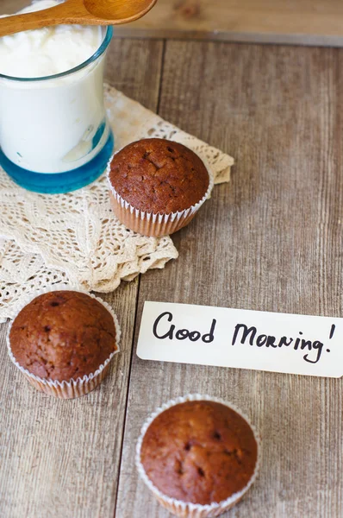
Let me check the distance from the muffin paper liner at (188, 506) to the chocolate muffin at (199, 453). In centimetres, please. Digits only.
3.1
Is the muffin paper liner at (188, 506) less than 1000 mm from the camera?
Yes.
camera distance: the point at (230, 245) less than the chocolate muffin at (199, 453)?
No.
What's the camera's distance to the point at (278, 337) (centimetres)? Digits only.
60.6
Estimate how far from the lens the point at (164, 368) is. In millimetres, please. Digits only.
595
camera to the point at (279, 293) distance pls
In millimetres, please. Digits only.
630
